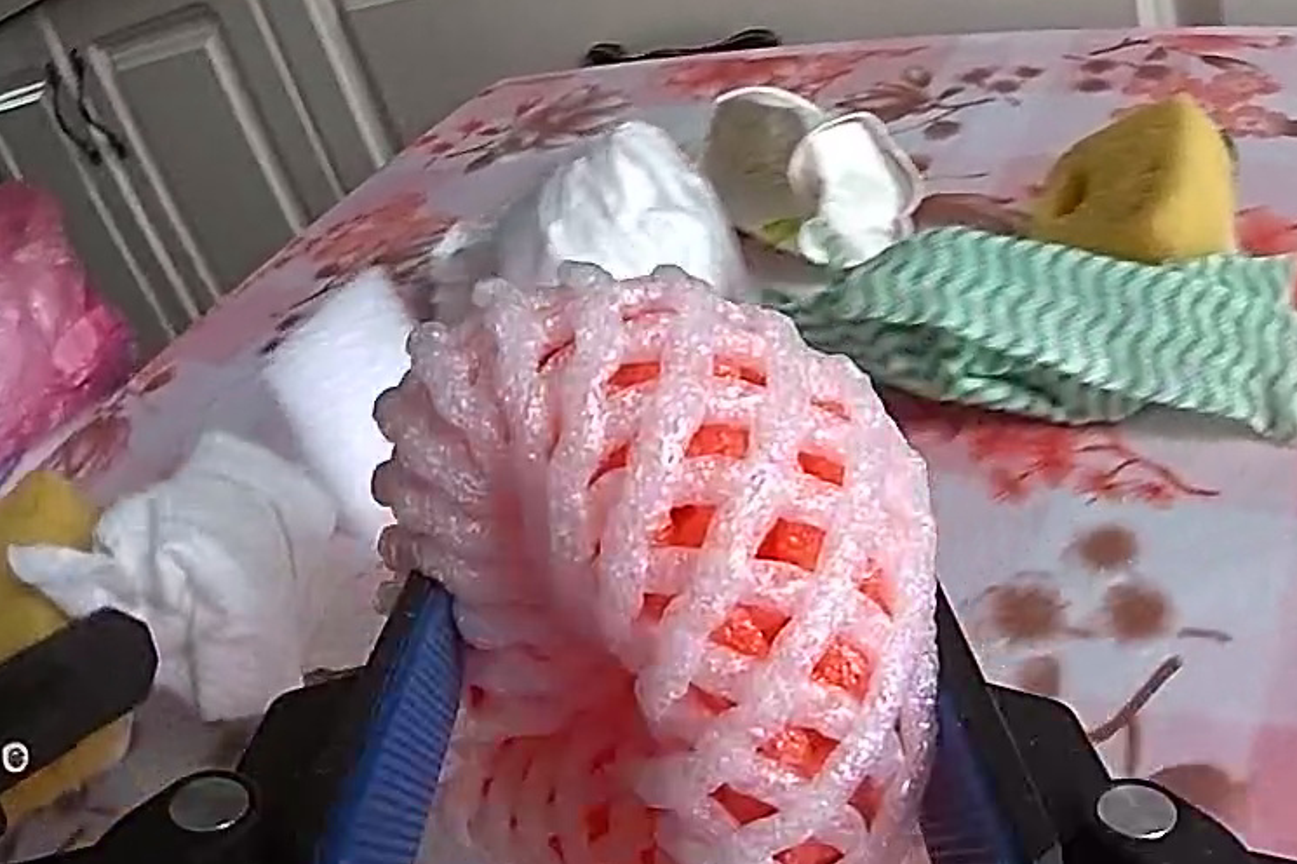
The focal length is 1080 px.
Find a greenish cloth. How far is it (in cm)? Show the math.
Location: (967, 316)
Endpoints: (1040, 417), (1055, 243)
Apparent size = √((1055 - 1040)² + (417 - 243)²) = 175 px
Real size ≈ 4.2 cm
Distance = focal length × real size / apparent size = 1080 × 4.2 / 175 = 25.9 cm
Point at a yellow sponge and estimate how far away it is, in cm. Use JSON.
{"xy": [1141, 190], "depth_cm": 25.0}
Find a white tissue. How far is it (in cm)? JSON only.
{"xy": [627, 206], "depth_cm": 29.6}
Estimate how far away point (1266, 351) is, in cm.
22.9
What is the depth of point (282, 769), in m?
0.083
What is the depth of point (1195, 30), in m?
0.429
